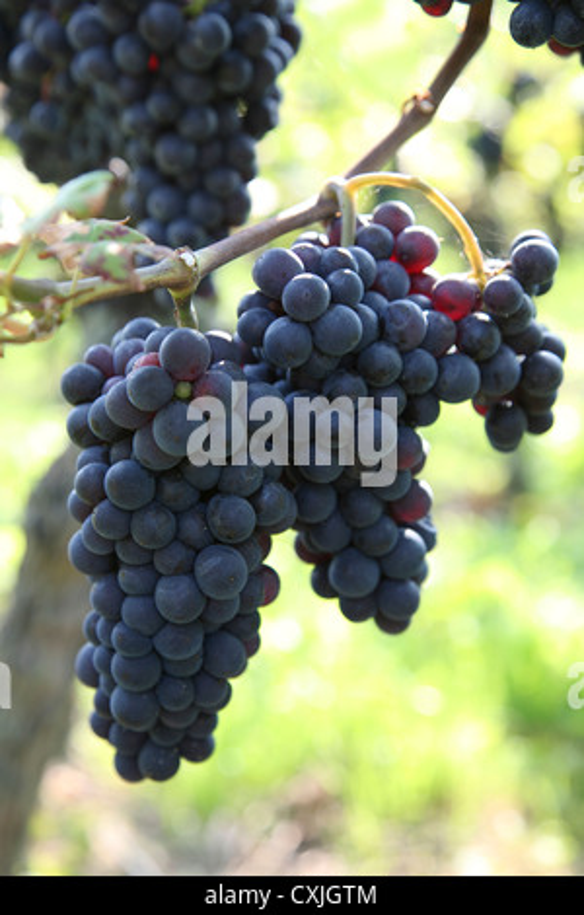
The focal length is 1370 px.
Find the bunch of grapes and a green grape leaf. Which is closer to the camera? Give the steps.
Bunch of grapes: pixel (234, 505), depth: about 43.3 cm
Green grape leaf: pixel (98, 248), depth: about 37.8 cm
Compare the depths: 37.8 < 43.3
Closer: green grape leaf
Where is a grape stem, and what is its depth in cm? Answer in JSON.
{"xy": [431, 199], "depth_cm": 47.6}
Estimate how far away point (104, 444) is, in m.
0.46
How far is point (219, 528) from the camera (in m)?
0.43
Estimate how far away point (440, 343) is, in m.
0.46
